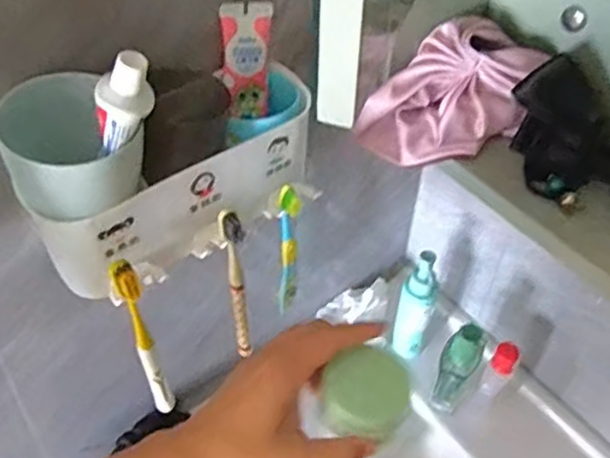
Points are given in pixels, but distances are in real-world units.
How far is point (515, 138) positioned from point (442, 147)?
0.188 feet

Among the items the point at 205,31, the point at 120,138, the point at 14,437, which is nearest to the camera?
the point at 120,138

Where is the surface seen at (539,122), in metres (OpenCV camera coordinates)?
(0.176, -0.080, 0.480)

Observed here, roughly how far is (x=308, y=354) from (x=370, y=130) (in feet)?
0.698

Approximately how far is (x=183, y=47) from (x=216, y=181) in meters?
0.094

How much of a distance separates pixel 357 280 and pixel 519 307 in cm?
19.8

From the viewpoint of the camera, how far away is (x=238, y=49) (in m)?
0.447

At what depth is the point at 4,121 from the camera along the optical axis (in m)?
0.353

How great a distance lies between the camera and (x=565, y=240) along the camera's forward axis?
0.479m

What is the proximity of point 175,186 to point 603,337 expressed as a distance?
0.445 meters

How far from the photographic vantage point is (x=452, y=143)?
0.494 meters

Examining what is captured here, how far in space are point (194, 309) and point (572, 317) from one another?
37.9 centimetres

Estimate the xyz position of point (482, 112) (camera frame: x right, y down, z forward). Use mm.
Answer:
(135, -89, 488)

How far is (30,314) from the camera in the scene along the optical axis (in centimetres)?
49.8

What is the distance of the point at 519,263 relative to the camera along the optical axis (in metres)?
0.676

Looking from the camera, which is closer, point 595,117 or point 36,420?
point 595,117

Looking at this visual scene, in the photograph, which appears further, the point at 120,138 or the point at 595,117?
the point at 595,117

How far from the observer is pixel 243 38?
444 mm

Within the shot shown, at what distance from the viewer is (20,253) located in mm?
457

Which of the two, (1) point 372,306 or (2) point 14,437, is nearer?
(2) point 14,437

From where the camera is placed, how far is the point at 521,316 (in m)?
0.713

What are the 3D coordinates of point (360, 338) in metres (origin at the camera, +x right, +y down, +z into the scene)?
(0.035, 0.068, 0.397)

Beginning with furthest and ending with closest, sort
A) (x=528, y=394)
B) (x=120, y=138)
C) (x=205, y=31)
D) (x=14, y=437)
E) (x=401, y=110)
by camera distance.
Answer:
(x=528, y=394), (x=14, y=437), (x=401, y=110), (x=205, y=31), (x=120, y=138)
